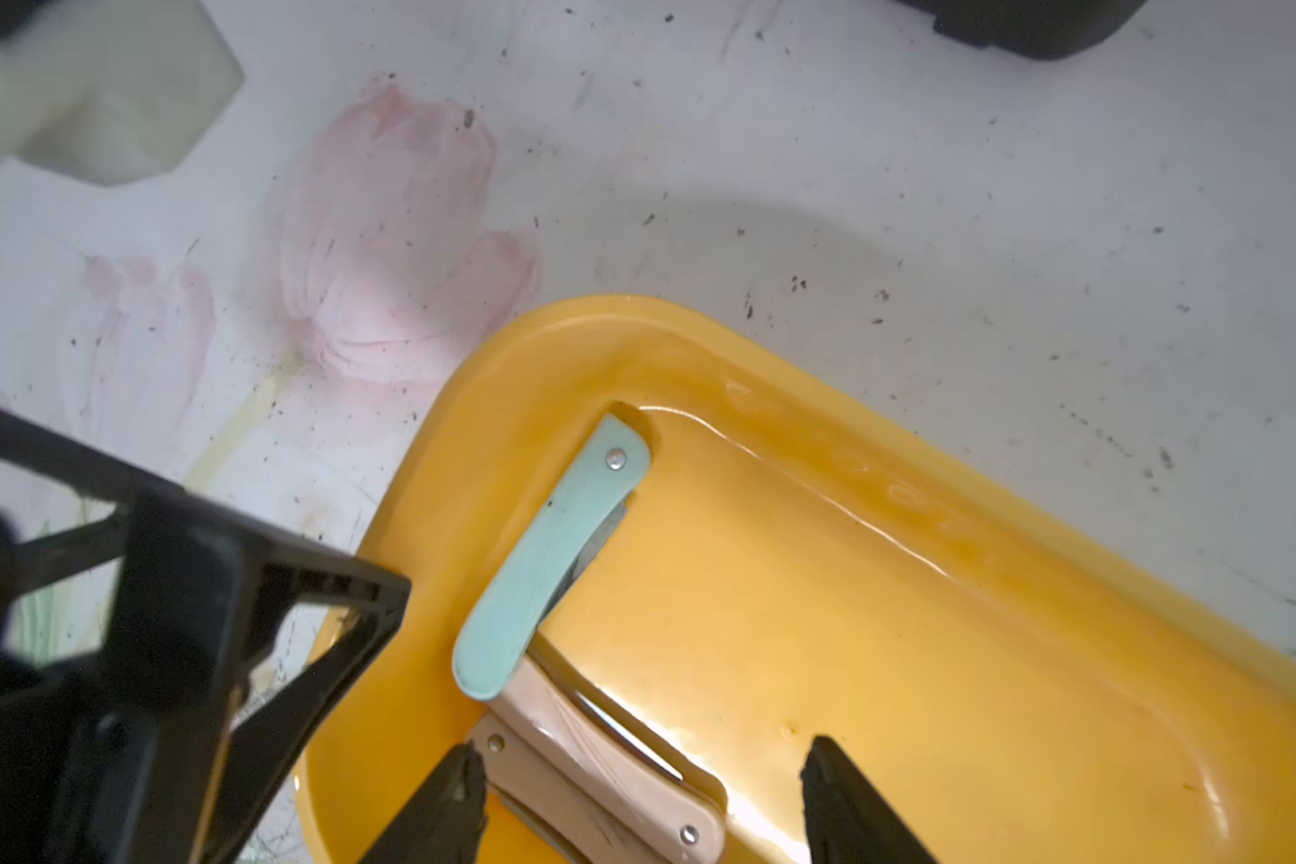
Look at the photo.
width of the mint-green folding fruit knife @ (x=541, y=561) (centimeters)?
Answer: Around 2.2 cm across.
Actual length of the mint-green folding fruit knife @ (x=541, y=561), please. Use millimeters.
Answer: I make the mint-green folding fruit knife @ (x=541, y=561) about 99 mm.
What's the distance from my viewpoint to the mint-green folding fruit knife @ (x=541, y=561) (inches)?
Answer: Roughly 6.9 in.
